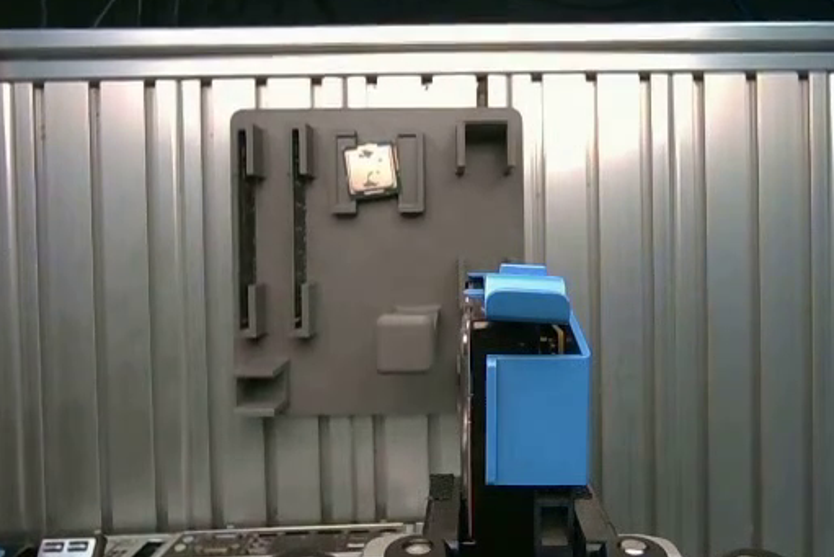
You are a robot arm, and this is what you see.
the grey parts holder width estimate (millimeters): 183
